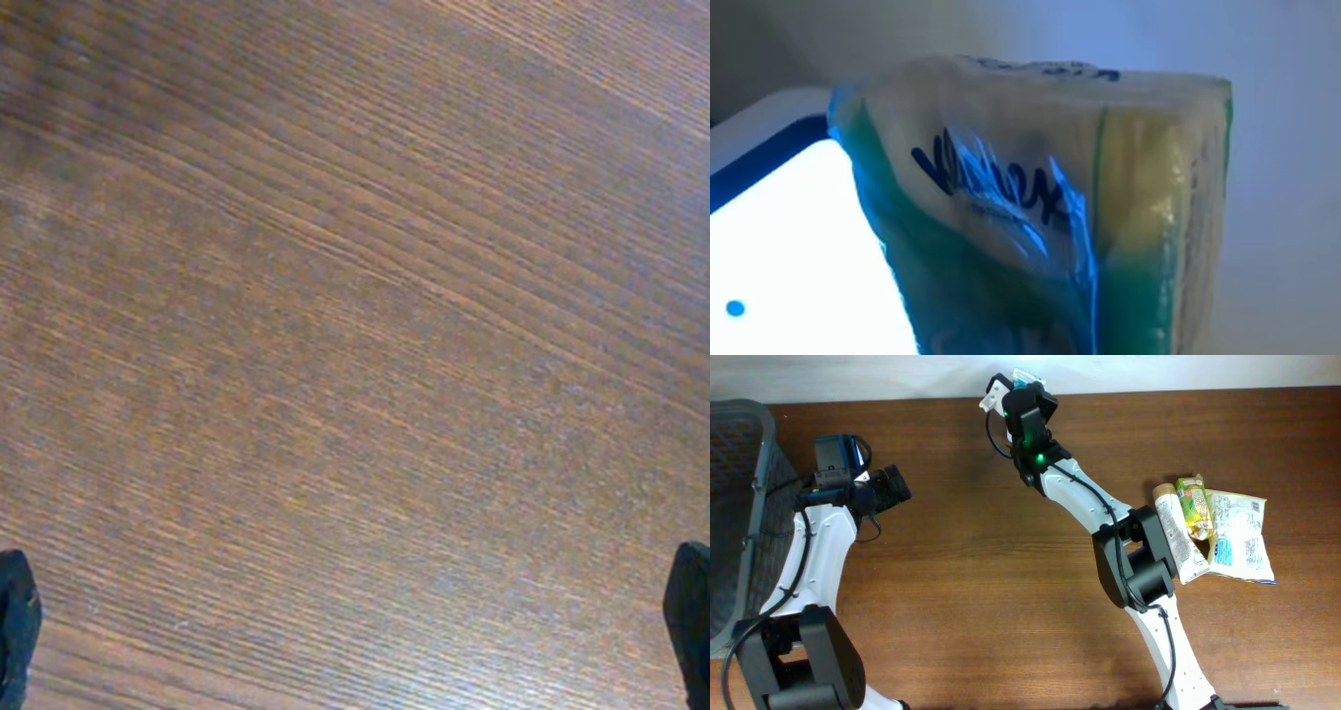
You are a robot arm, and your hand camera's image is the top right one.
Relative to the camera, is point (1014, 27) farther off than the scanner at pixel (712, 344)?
yes
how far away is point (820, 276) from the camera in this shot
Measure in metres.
around 0.155 m
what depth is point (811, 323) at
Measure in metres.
around 0.153 m
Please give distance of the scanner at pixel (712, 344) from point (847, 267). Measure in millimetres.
around 34 mm
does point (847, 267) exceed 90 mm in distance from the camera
yes
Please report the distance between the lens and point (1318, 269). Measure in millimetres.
around 193 mm
